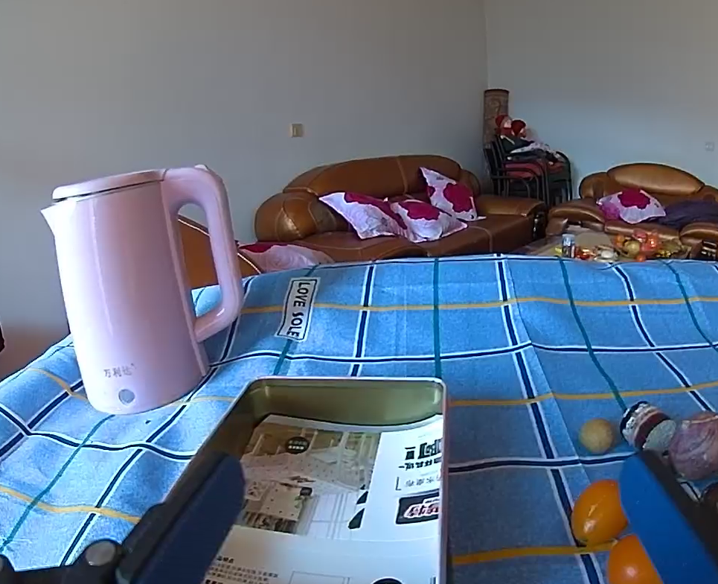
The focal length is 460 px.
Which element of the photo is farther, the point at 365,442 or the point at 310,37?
the point at 310,37

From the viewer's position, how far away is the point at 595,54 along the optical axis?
3503mm

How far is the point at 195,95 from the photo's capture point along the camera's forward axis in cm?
226.1

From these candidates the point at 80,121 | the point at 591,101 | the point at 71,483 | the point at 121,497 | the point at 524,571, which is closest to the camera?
the point at 524,571

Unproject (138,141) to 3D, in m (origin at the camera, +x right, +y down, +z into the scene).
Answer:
(-1.163, -0.777, 2.074)

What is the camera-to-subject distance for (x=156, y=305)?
397mm

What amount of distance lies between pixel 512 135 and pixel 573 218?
1.197 m

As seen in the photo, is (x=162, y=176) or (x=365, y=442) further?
(x=162, y=176)

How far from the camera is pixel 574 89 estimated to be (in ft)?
12.295

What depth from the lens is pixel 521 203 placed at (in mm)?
3459

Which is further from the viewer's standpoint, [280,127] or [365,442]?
[280,127]

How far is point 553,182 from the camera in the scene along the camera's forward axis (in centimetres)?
375.9

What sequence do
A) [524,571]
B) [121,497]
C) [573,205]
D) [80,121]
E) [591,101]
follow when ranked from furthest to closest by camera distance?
[591,101]
[573,205]
[80,121]
[121,497]
[524,571]

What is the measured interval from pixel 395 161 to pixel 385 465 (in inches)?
122.78

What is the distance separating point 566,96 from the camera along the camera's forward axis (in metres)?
3.815

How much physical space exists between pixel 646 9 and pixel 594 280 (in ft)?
14.305

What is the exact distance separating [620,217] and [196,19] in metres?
3.170

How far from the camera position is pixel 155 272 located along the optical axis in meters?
0.393

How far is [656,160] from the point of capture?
11.143ft

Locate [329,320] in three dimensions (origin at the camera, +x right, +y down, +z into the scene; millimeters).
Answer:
(-32, 31, 495)

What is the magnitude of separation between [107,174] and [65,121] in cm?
37.1

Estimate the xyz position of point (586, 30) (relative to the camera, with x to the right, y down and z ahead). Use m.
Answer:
(2.075, -2.610, 3.483)

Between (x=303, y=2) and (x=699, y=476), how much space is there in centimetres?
323.3
